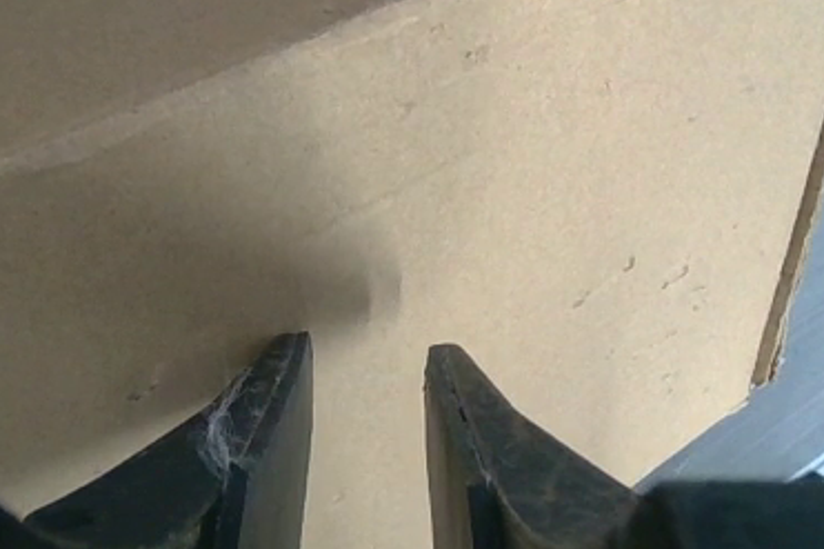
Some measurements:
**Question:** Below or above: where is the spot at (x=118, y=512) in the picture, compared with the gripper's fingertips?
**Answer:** Below

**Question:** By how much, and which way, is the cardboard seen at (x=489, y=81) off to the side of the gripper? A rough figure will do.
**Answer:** Right by 2 centimetres

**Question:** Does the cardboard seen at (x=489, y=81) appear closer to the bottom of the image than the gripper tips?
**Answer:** No

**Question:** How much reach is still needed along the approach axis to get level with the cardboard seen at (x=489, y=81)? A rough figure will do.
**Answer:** 3 centimetres

